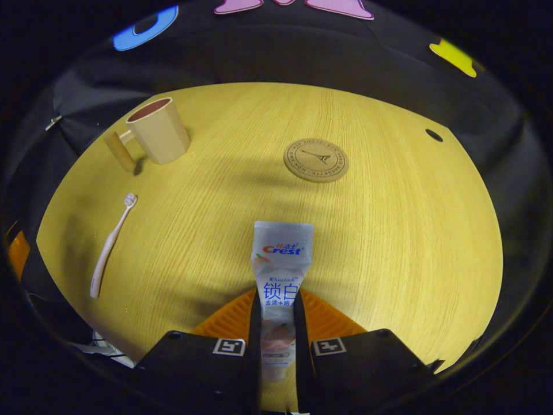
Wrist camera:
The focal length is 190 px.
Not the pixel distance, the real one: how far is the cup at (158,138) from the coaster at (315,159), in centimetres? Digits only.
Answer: 22.0
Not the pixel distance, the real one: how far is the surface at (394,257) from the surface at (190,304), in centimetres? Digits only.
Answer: 21.9
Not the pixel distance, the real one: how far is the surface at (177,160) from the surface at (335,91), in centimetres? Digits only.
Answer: 47.1
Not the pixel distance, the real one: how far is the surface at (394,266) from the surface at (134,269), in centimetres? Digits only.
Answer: 29.4
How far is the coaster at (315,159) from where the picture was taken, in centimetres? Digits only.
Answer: 24.3
